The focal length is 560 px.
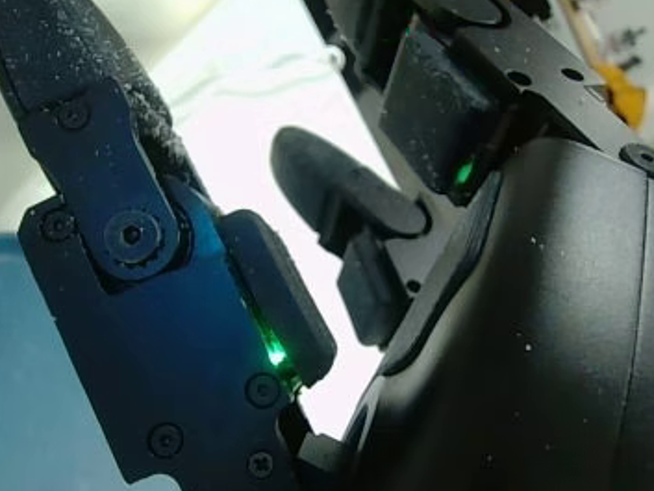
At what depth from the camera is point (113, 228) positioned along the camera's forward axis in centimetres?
7.6

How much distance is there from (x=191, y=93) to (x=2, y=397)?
0.756 ft

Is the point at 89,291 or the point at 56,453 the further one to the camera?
the point at 56,453

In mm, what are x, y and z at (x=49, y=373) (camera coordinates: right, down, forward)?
(-121, 56, 246)

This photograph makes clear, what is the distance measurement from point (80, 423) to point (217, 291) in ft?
0.690

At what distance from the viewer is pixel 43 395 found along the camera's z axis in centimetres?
24.1

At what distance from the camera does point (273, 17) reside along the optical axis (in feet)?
1.674

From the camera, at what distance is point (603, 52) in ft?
10.135

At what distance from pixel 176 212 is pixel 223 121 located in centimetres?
34.2

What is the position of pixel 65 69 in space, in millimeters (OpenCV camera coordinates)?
(-36, -24, 79)

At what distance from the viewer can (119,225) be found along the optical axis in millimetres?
76

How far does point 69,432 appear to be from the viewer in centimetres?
24.4

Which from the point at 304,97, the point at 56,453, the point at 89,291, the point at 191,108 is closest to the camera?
the point at 89,291

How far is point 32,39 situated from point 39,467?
0.206 m

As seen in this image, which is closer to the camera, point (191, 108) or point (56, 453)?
point (56, 453)

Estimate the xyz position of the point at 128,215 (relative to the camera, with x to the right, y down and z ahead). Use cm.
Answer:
(-2.6, -0.4, 7.6)

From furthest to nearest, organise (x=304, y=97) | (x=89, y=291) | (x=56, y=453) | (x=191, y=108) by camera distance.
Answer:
(x=304, y=97), (x=191, y=108), (x=56, y=453), (x=89, y=291)

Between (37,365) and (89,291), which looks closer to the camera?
(89,291)

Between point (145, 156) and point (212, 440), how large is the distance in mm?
39

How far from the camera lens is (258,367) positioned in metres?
0.074

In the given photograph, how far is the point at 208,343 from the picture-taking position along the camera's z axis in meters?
0.074

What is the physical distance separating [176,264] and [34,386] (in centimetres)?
20.2

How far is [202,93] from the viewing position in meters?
0.396
